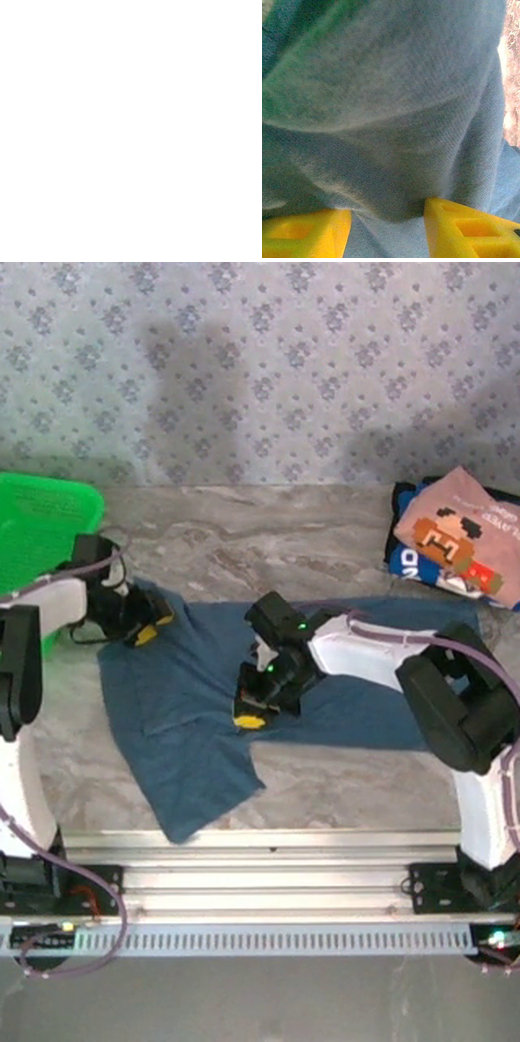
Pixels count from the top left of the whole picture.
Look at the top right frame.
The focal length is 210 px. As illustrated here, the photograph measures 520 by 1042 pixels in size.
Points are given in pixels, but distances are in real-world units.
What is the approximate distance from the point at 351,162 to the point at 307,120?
0.076 feet

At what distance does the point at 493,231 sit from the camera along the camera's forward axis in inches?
2.62

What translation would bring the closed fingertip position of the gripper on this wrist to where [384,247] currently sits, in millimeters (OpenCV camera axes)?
(0, 27, 17)

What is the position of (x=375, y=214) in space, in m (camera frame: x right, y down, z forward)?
(-0.007, 0.038, 0.092)

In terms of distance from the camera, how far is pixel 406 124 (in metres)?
0.08

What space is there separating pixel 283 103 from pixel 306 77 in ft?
0.03

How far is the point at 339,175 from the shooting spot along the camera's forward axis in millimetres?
76

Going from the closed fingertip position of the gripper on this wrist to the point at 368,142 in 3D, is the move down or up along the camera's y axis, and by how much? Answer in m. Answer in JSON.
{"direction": "up", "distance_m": 0.030}

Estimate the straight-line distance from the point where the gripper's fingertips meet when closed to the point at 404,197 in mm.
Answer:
10

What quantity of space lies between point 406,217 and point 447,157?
0.112ft

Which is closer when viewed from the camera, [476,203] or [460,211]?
[460,211]

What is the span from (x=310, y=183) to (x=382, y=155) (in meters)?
0.03

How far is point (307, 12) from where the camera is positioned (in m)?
0.06

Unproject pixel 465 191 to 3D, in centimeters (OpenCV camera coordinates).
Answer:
(4.0, 3.4, 11.5)

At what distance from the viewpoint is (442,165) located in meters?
0.10

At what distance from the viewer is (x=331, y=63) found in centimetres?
6.5

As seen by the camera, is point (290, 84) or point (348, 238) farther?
point (348, 238)

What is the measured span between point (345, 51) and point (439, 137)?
0.05m

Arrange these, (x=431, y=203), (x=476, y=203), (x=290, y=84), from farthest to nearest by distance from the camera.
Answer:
(x=476, y=203)
(x=431, y=203)
(x=290, y=84)

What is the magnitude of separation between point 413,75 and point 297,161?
50 mm

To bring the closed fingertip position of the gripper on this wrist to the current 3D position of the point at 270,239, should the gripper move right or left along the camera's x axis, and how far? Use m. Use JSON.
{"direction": "left", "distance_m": 0.031}

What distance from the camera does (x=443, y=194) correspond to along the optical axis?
106 millimetres

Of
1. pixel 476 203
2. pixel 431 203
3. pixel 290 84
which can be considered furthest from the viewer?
pixel 476 203

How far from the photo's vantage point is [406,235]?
10.8cm

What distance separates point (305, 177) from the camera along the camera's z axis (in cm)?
7.0

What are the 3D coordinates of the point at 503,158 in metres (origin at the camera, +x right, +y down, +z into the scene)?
(0.086, 0.022, 0.164)

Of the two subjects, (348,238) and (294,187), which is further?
(348,238)
